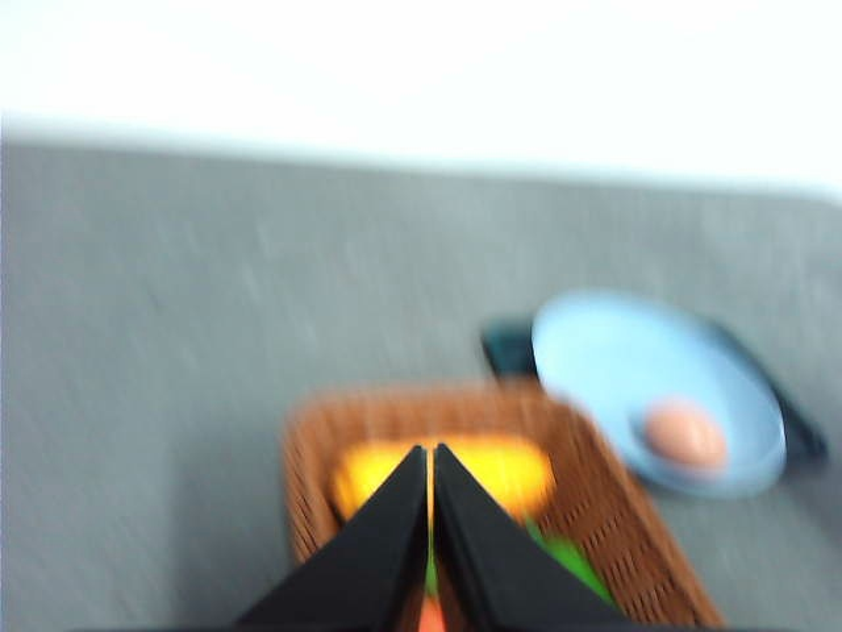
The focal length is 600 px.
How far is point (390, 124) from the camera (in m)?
0.78
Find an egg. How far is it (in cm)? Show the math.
Location: (684, 436)
Opposite edges: (675, 466), (697, 408)
Span in pixels = sqrt((697 - 675)^2 + (466 - 408)^2) = 62 px
Actual span ≈ 4.6 cm
Distance from the camera = focal length * actual span / span in pixels = 600 * 4.6 / 62 = 44.5 cm
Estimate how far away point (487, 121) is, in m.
0.81
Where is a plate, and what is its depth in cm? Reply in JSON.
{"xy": [619, 362], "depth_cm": 54.0}
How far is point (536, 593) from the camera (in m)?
0.07
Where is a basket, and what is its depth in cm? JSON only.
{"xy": [605, 528], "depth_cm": 35.1}
